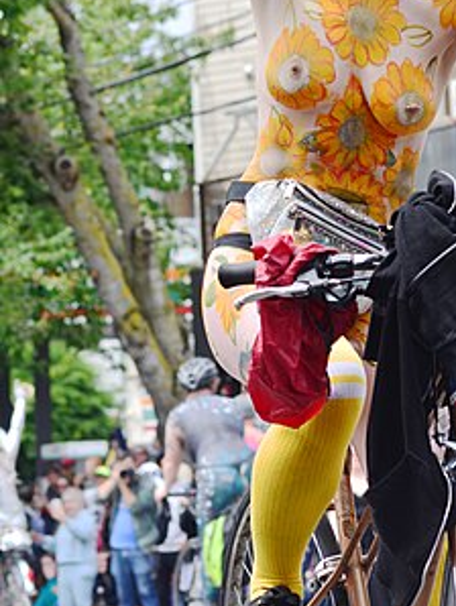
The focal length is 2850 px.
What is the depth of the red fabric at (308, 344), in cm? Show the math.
Opposite edges: (307, 244), (297, 429)
True span ≈ 33.4 cm
Apparent span = √((307 - 297)² + (429 - 244)²) = 185 px
Depth = focal length × true span / apparent span = 2850 × 33.4 / 185 = 514.5 cm
